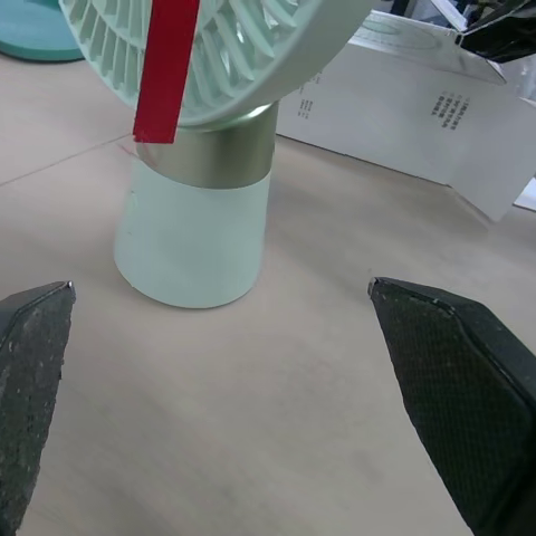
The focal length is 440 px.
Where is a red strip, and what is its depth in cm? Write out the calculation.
Pixel: (163, 67)
Edges: (143, 67), (186, 74)
Apparent span = sqrt((186 - 143)**2 + (74 - 67)**2) = 44 px
Physical span ~ 1.1 cm
Depth = focal length * physical span / apparent span = 440 * 1.1 / 44 = 11.0 cm
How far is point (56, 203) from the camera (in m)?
0.261
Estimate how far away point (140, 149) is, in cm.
18.6
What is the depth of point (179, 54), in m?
0.110
